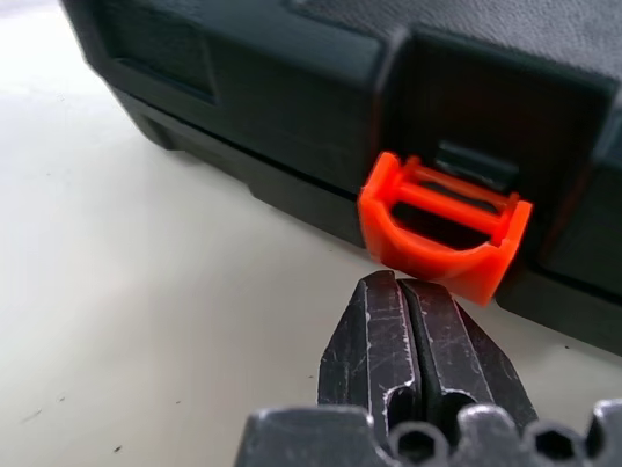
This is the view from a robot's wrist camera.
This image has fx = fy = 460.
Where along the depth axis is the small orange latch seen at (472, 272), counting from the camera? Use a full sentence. The estimated depth of the small orange latch seen at (472, 272) from the camera is 7.9 cm.
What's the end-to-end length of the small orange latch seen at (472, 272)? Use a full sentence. In real life, the small orange latch seen at (472, 272) is about 2.7 cm long.
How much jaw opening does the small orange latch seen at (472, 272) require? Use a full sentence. Measured across, the small orange latch seen at (472, 272) comes to 2.0 cm.
